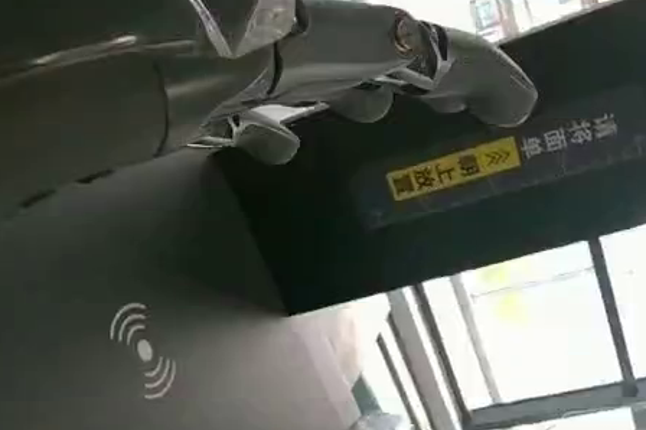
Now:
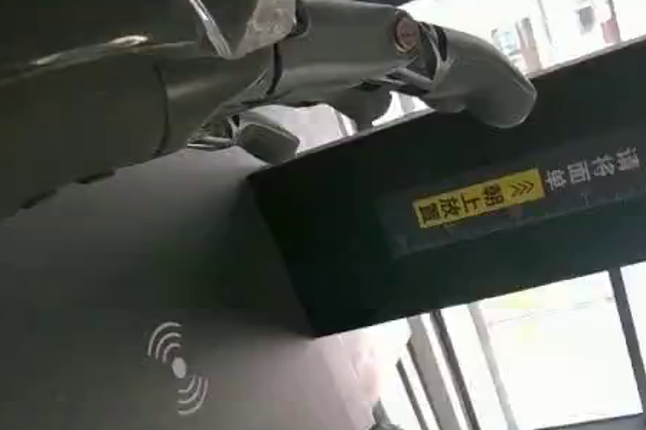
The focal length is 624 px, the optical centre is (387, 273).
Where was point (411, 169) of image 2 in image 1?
[383, 139]
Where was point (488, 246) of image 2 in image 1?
[464, 217]
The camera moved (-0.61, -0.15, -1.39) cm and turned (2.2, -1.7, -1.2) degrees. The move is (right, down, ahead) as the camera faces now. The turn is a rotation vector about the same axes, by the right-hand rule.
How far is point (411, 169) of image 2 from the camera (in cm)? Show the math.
Same point in image 1: (383, 139)
Lens distortion: small
With the camera's turn undone = (383, 139) rotated by (-2.2, 1.7, 1.2) degrees = (404, 164)
Parallax in x = 404 - 411 = -7 px, too small to triangulate
Depth by eye ≈ 50.9 cm
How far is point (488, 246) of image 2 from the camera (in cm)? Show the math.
Same point in image 1: (464, 217)
Lens distortion: small
With the camera's turn undone = (464, 217) rotated by (-2.2, 1.7, 1.2) degrees = (484, 243)
Parallax in x = 484 - 488 = -4 px, too small to triangulate
Depth by eye ≈ 51.3 cm
